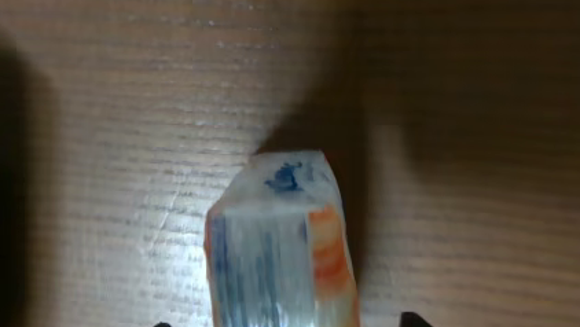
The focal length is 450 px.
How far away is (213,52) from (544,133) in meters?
0.095

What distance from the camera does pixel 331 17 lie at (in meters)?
0.124

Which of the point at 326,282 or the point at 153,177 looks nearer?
the point at 326,282

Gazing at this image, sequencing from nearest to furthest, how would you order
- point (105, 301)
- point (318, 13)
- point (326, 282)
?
point (326, 282)
point (318, 13)
point (105, 301)

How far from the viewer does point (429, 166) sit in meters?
0.129

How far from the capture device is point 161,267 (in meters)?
0.144

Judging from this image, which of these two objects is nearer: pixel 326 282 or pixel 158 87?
pixel 326 282

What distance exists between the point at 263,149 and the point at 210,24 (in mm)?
38

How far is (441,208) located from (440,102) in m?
0.031

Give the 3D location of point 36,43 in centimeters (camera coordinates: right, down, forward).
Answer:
(-7.6, -3.6, 13.3)

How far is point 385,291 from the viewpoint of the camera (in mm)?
139

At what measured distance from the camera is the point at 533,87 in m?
0.122

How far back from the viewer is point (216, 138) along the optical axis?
0.439 feet

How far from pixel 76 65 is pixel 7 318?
0.097 metres

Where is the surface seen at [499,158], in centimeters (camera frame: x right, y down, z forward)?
(5.9, -0.1, 12.7)

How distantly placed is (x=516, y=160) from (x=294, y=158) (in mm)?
62

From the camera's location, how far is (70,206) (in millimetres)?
143

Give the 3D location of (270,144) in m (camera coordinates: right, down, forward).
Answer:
(-0.006, -0.005, 0.132)

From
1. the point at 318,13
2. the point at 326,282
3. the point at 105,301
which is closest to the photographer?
the point at 326,282

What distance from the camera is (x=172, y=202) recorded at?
5.48 inches

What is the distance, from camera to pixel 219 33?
0.417 ft

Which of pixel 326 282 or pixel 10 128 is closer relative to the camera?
pixel 326 282

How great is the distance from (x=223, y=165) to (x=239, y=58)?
3.2 cm
